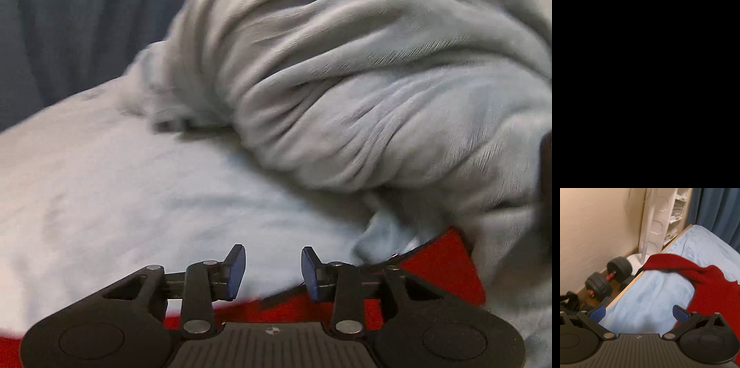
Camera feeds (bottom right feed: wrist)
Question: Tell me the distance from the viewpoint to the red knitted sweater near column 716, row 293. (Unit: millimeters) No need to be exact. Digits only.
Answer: 297

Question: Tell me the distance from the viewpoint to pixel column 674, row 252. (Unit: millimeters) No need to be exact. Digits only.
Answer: 439

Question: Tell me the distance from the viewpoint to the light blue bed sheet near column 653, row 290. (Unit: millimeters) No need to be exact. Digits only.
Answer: 283

